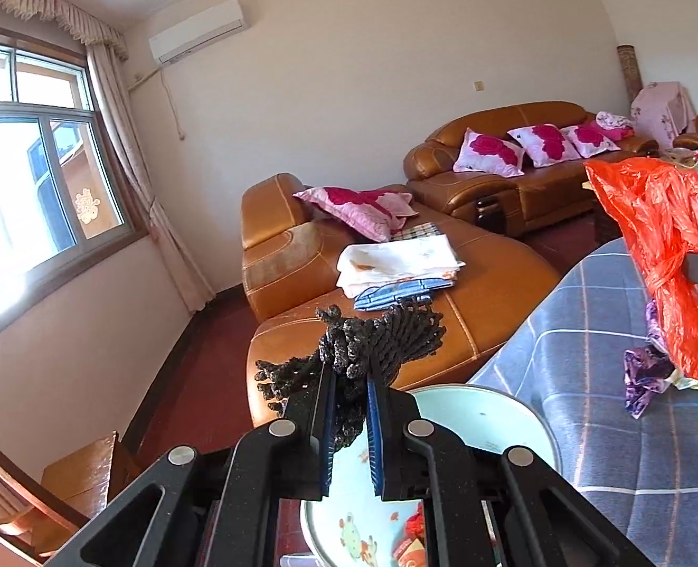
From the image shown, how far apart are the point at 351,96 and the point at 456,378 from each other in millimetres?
2263

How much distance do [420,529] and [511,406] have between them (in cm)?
22.5

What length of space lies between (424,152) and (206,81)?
179.2cm

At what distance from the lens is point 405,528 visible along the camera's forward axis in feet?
1.10

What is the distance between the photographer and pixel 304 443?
0.07 meters

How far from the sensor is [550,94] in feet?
7.63

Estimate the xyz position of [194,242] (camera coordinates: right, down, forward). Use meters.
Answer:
(-1.244, -0.335, 2.409)

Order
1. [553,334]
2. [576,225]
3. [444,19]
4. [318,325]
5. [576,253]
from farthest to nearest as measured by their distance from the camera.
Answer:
[444,19] → [576,225] → [576,253] → [318,325] → [553,334]

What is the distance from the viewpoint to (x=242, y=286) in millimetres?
2603

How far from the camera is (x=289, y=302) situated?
1.14 m

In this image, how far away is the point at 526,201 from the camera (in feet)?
5.49

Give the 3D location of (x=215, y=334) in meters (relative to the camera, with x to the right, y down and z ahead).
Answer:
(-0.936, 0.360, 2.139)

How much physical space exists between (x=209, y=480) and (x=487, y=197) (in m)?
1.88

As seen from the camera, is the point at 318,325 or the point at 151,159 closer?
the point at 318,325

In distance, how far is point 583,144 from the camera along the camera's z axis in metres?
1.83

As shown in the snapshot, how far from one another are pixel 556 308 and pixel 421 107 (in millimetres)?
2495

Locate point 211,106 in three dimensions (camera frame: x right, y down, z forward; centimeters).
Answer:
(-106.6, -137.5, 210.9)

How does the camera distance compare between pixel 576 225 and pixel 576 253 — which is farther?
pixel 576 225

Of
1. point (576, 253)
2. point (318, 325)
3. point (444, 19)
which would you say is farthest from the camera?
point (444, 19)

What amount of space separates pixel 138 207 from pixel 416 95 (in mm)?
2312

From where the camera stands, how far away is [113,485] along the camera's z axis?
0.49 meters

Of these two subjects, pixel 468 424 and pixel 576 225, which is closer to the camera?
pixel 468 424

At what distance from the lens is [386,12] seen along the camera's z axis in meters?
1.99
